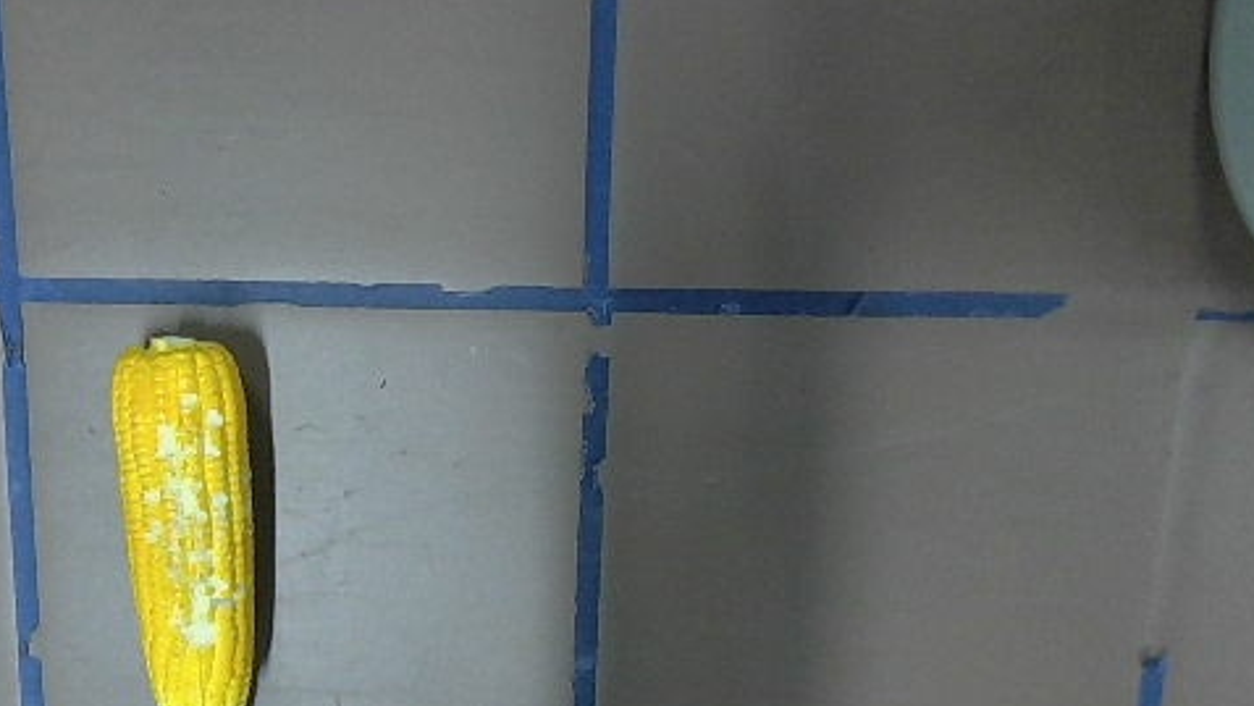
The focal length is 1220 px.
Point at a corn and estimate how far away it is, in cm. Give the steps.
Location: (177, 397)
Edges: (128, 561), (254, 552)
Span in the image = √((254 - 128)² + (561 - 552)²) = 126 px
True span ≈ 4.8 cm
Distance from the camera = focal length × true span / span in the image = 1220 × 4.8 / 126 = 46.5 cm
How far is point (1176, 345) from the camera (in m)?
0.482
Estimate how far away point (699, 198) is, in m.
0.475
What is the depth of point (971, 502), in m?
0.498
